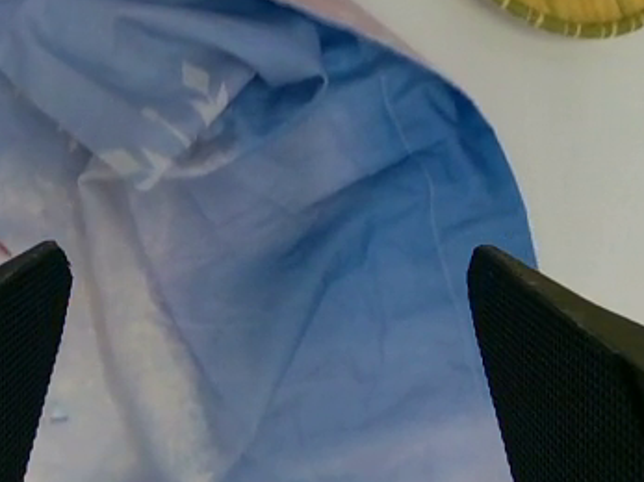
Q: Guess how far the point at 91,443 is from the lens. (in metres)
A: 0.334m from the camera.
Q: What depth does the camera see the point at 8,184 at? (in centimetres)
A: 32.2cm from the camera.
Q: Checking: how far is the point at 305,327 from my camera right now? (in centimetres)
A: The camera is 34.8cm from the point at 305,327.
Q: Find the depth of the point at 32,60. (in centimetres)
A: It's roughly 29.7cm from the lens.
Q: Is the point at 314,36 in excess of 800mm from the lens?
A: no
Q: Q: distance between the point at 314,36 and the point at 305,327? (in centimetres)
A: My estimate is 13.6cm.
